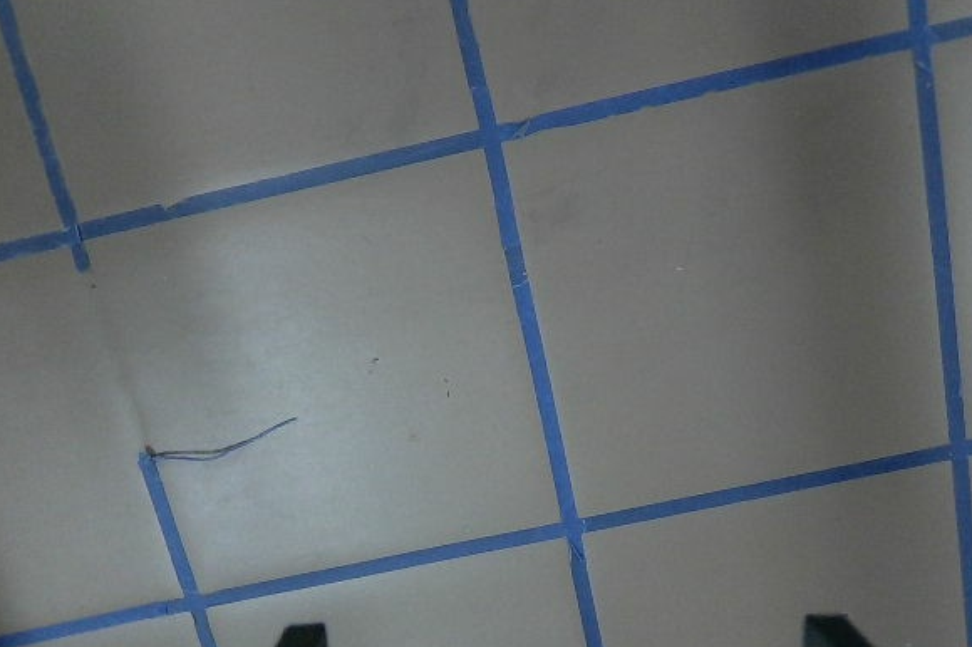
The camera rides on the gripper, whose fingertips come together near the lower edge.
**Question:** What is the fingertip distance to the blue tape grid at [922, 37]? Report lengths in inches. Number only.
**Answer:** 16.1

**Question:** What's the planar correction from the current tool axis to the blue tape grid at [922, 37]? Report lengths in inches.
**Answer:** 8.5 to the right, 7.9 up

